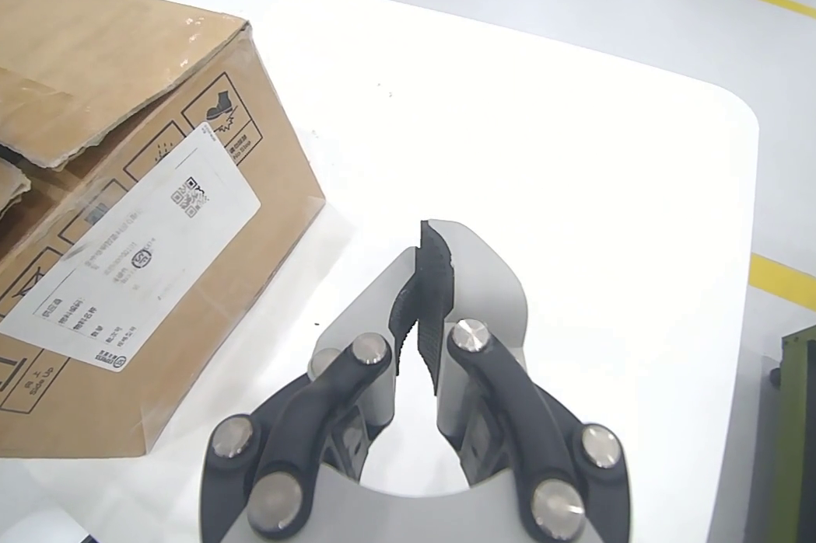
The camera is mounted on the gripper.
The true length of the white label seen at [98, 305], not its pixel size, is 0.127 m.
